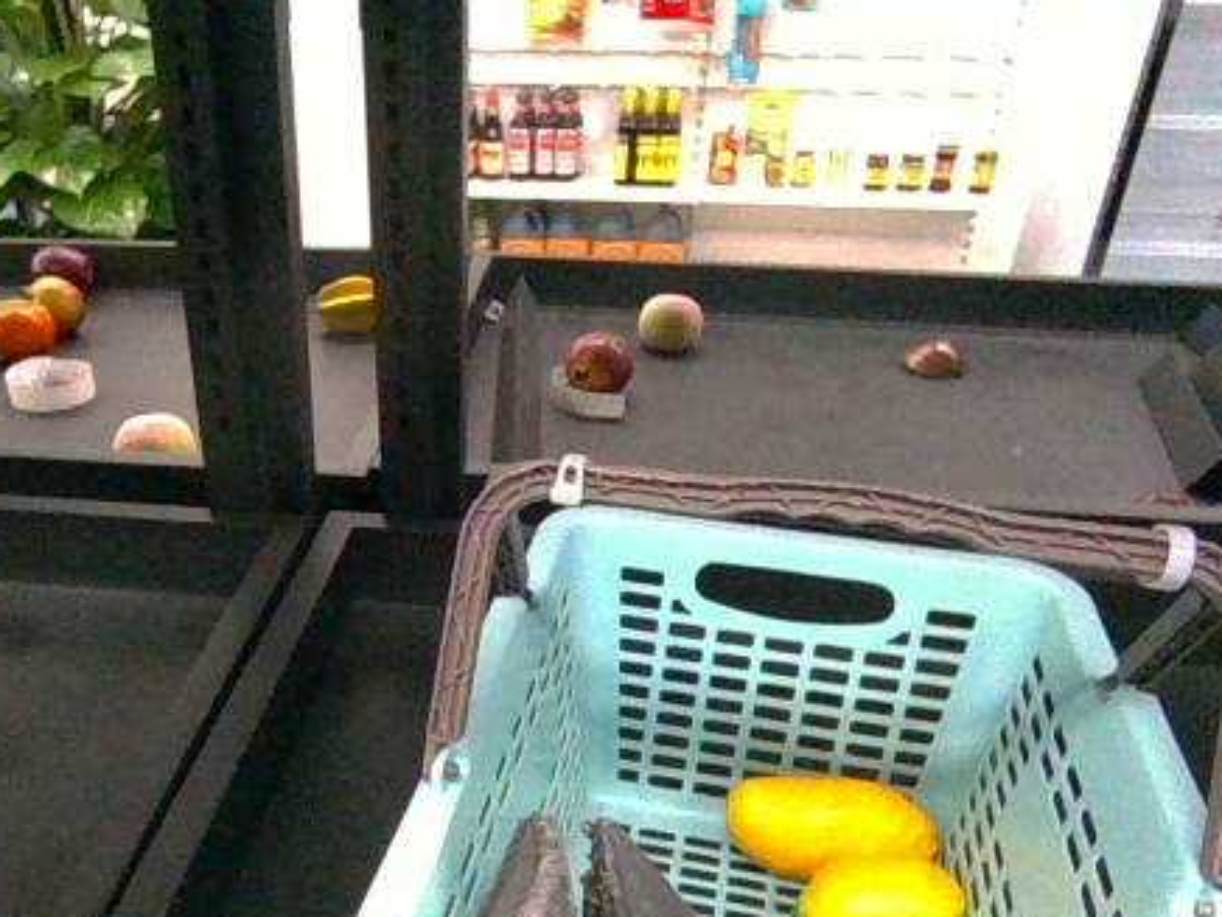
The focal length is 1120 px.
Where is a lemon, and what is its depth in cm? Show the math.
Pixel: (884, 909)
Edge pixels: (797, 912), (965, 912)
Apparent size = 965 - 797 = 168 px
Real size ≈ 8.4 cm
Depth = focal length × real size / apparent size = 1120 × 8.4 / 168 = 56.0 cm
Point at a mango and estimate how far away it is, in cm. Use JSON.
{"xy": [833, 825], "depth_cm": 62.3}
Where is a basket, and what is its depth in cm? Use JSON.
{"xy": [791, 671], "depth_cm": 64.8}
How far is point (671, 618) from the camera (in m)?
0.65
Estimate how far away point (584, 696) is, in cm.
68.3
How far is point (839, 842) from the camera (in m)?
0.62
